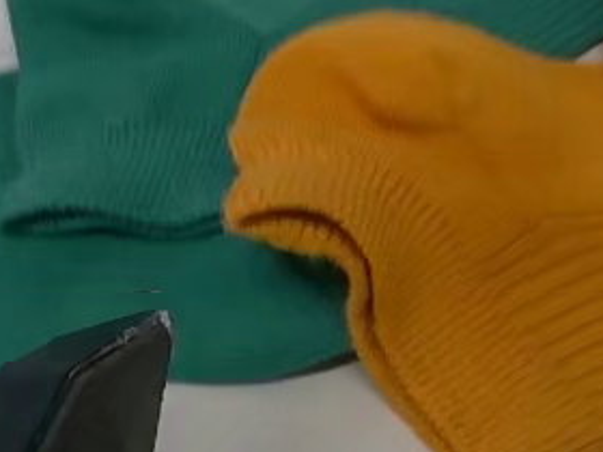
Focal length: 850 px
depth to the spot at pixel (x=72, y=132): 16 centimetres
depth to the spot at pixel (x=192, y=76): 17 centimetres
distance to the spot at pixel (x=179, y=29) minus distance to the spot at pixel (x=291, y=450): 6 centimetres
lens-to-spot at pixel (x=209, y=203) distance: 14 centimetres
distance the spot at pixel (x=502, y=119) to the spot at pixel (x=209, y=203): 5 centimetres
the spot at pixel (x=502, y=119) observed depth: 15 centimetres
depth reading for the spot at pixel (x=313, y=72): 16 centimetres
